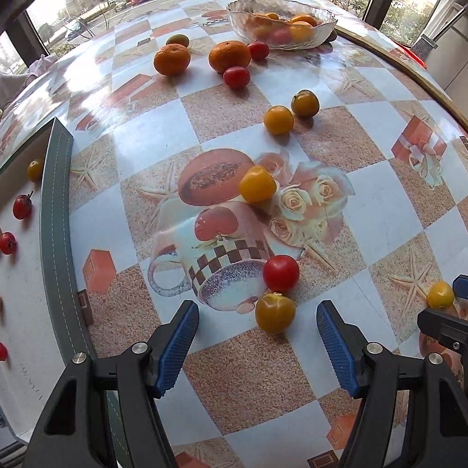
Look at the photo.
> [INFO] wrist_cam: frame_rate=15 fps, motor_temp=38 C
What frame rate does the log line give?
15 fps
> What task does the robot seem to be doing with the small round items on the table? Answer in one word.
Picking
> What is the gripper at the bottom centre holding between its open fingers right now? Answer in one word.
Nothing
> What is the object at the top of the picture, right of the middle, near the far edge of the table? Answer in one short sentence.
It is a clear glass bowl with fruit in it.
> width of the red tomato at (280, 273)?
about 1.9 centimeters
